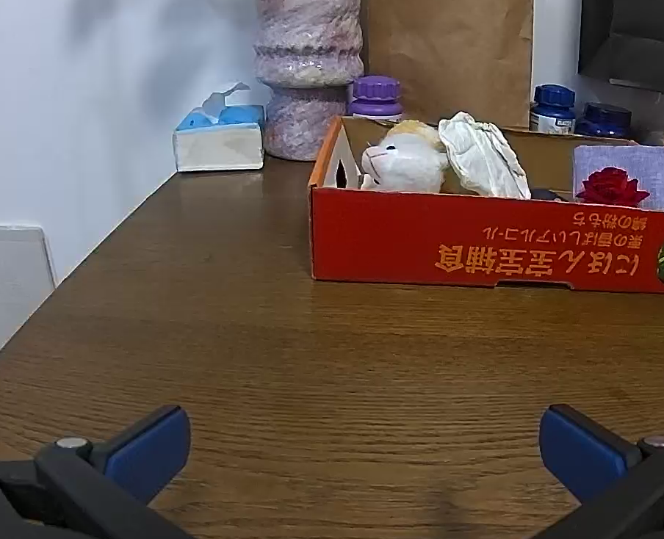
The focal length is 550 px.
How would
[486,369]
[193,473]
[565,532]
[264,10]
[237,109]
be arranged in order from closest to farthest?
[565,532]
[193,473]
[486,369]
[264,10]
[237,109]

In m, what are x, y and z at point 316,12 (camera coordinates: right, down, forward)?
(-0.020, -0.282, 0.557)

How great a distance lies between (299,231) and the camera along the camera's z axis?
0.47 meters

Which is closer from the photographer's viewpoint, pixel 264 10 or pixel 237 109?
pixel 264 10

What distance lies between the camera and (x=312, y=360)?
1.013 feet

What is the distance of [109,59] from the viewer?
2.380 feet

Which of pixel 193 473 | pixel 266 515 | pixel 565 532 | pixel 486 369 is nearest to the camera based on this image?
pixel 565 532

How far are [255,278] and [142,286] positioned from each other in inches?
3.32

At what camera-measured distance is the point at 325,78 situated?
0.59 m

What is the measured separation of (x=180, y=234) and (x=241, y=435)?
0.25 metres

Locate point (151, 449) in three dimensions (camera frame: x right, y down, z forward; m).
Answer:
(-0.042, 0.041, 0.117)

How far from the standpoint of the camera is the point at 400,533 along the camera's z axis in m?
0.20

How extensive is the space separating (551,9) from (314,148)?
368mm

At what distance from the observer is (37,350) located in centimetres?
31.4

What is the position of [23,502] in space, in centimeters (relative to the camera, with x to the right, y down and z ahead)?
(-5.7, 4.2, 8.3)

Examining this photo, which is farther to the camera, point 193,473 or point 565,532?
point 193,473

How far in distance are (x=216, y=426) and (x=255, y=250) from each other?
0.20 metres

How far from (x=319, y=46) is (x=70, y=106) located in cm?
44.0

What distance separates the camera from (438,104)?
2.080 feet

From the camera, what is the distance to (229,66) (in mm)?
718

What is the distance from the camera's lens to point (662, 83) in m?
0.54

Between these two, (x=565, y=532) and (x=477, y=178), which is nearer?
(x=565, y=532)

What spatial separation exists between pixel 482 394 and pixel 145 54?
0.68 metres
